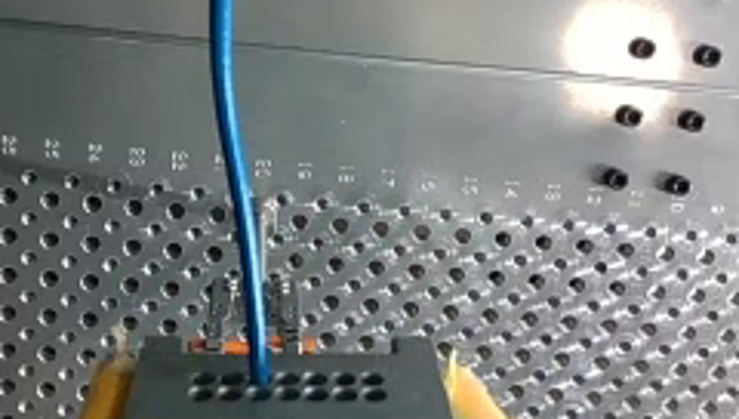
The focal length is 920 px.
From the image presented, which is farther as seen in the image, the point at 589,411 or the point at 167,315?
the point at 589,411

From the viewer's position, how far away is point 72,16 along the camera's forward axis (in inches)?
16.23

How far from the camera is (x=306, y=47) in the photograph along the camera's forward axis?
428mm

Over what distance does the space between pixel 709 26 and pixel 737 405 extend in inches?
7.64

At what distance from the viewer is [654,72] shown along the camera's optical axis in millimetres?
449

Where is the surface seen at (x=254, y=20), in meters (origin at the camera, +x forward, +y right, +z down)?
(0.422, -0.052, -0.086)

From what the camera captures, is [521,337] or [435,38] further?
[521,337]

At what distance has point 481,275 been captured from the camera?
465mm

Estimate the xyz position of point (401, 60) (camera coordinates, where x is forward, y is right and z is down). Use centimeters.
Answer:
(43.5, 1.4, -6.9)

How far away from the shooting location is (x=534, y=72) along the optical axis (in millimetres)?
444

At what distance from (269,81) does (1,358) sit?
194 millimetres

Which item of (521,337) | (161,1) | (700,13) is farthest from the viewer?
(521,337)

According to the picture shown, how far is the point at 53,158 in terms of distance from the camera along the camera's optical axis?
427 millimetres

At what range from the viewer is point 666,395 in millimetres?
492

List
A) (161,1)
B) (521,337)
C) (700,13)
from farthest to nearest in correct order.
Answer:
(521,337)
(700,13)
(161,1)

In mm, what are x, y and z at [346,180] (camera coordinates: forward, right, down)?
(445, -11, -14)

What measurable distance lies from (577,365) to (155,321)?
0.706ft

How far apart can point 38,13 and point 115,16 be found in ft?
0.11

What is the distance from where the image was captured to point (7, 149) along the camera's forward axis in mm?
423

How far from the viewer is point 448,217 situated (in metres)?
0.46

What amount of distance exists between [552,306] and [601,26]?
0.14m

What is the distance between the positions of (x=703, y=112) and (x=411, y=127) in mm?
136

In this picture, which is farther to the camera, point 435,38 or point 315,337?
point 315,337
